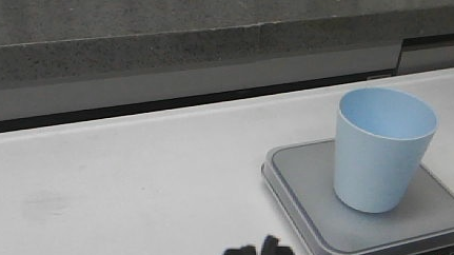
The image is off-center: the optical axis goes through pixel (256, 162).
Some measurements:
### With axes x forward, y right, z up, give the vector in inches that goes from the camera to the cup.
(17.0, 4.2, 1.2)

